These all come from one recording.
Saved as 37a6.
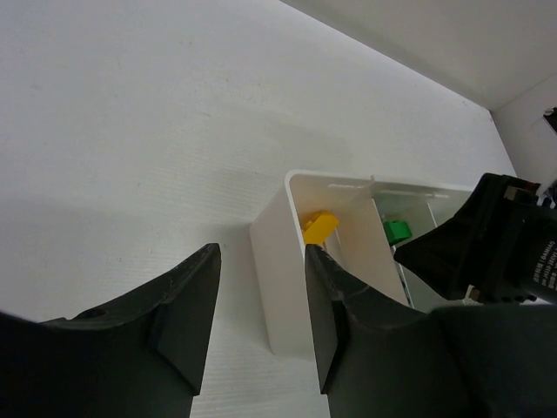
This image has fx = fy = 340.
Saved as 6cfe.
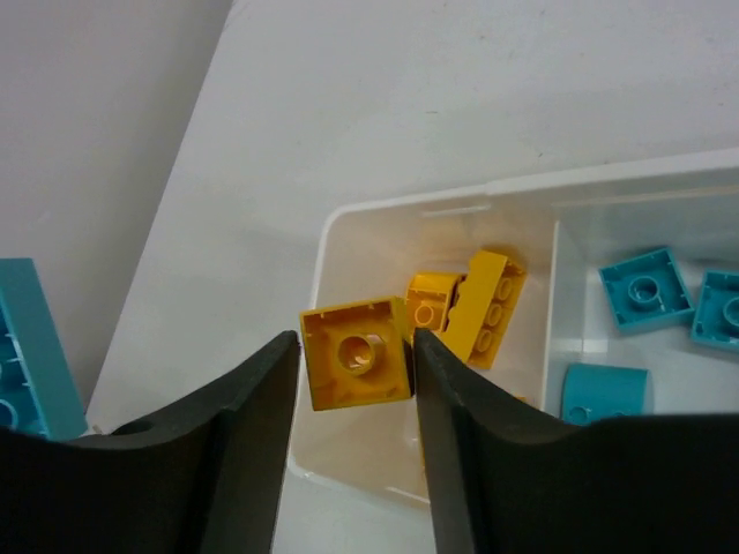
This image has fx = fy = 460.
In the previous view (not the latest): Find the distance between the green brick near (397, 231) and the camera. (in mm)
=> 386 mm
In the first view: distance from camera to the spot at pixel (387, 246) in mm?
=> 318 mm
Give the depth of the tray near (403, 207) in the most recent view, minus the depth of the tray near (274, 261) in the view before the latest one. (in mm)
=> -44 mm
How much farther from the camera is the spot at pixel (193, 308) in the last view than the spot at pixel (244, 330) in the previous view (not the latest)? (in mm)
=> 202 mm
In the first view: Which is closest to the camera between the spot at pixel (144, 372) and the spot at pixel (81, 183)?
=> the spot at pixel (144, 372)
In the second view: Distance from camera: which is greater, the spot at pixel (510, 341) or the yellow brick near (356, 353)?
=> the spot at pixel (510, 341)
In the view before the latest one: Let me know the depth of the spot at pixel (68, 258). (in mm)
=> 241 mm
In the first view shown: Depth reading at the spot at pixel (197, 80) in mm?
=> 373 mm
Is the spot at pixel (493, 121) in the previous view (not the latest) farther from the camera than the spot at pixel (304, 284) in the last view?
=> yes
